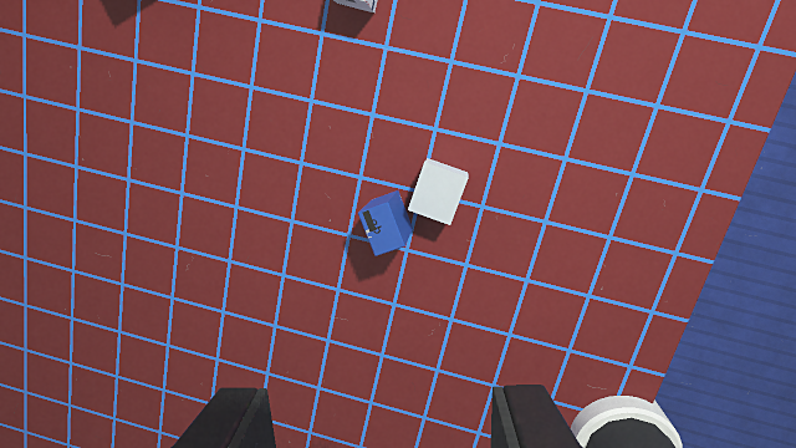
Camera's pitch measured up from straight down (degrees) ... 15
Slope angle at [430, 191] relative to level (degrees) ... 0
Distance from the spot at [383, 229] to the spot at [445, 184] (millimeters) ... 60
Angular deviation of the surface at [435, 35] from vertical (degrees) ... 90
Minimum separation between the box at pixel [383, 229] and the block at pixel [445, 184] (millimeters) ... 7
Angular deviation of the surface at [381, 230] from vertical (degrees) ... 90
